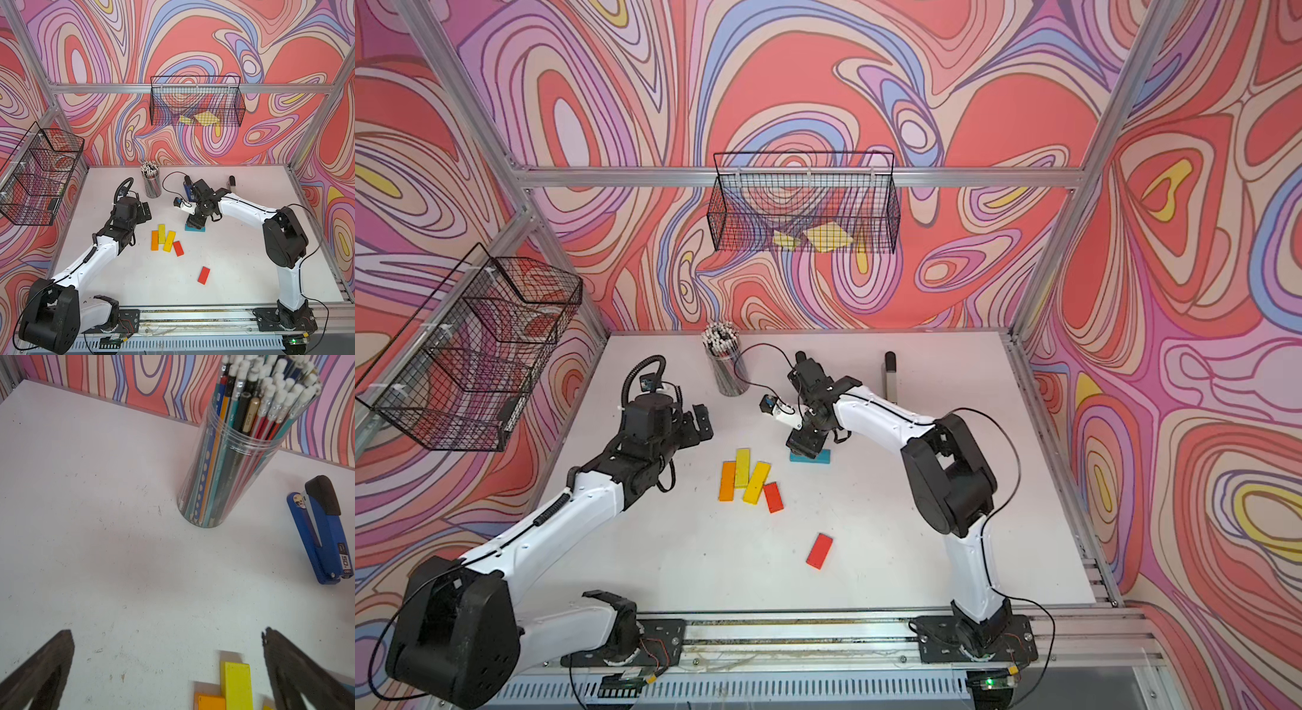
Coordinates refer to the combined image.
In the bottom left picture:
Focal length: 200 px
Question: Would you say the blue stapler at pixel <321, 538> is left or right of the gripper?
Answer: Right.

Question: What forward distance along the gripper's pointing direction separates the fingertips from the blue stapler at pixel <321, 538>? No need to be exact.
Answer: 19 cm.

